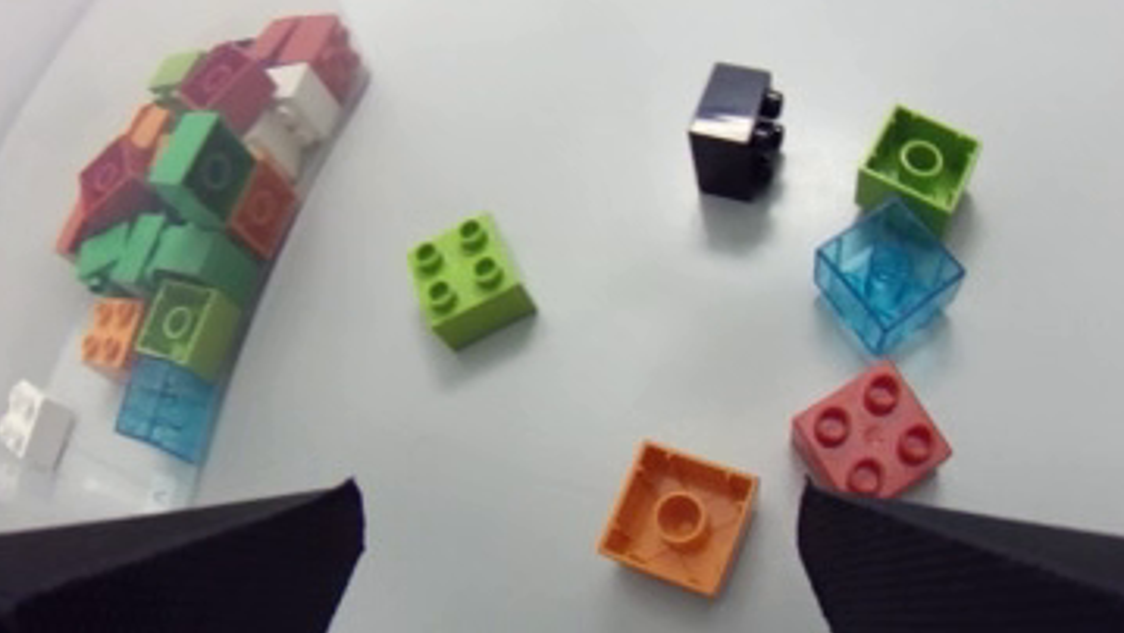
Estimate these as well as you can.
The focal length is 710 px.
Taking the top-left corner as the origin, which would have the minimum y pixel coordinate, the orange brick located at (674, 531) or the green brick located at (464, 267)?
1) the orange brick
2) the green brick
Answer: 2
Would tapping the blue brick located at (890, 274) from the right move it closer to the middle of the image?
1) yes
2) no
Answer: 1
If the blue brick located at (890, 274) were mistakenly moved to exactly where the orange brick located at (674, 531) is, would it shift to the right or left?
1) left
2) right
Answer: 1
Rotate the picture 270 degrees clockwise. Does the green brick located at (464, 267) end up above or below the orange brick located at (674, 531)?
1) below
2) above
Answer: 1
